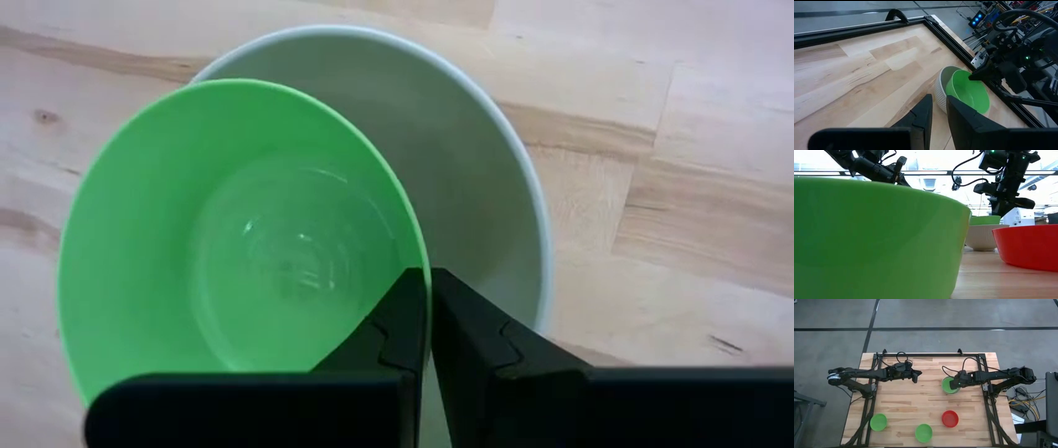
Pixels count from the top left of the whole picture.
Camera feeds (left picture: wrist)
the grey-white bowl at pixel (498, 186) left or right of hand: Right.
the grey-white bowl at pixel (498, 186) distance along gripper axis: 3.4 in.
